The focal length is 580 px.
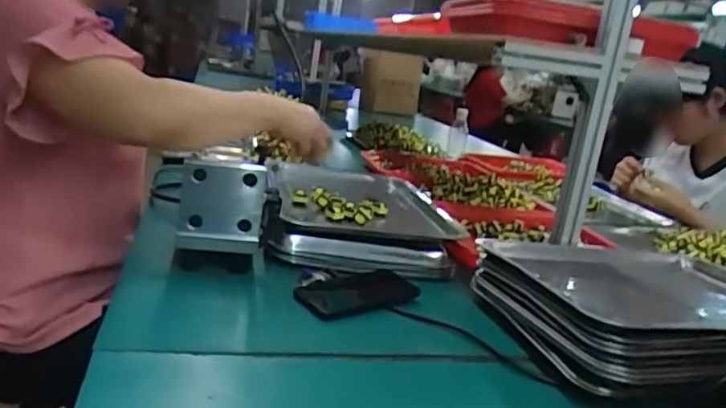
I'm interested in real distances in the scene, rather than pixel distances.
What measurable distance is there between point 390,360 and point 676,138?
1.215 meters

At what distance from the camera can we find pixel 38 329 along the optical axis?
32.23 inches

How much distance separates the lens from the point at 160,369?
0.529 m

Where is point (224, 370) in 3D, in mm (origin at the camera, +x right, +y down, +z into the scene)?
(-132, 158, 547)

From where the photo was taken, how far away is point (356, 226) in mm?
908

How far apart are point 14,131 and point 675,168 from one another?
1.586 metres

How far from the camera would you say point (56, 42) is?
695mm

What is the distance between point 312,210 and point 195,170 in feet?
0.905

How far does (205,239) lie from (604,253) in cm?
58.6

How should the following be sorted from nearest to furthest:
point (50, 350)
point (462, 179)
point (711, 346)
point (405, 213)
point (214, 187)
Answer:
point (711, 346) < point (214, 187) < point (50, 350) < point (405, 213) < point (462, 179)

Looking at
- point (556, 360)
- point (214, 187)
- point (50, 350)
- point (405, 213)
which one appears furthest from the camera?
point (405, 213)

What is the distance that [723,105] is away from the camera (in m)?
1.368

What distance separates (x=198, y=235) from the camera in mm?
746

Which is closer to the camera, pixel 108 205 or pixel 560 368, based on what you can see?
pixel 560 368

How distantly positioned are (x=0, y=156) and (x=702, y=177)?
156.7 centimetres

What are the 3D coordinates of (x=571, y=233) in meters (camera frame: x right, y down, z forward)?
(0.314, 0.044, 0.868)

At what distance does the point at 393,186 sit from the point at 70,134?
0.690m

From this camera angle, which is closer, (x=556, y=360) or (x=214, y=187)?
(x=556, y=360)

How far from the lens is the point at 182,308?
740mm

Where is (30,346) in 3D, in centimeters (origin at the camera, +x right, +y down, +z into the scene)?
(-47.0, 20.1, 81.3)

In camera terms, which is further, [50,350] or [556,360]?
[50,350]

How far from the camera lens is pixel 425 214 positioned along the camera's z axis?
3.584ft

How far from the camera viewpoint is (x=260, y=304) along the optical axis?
752 millimetres
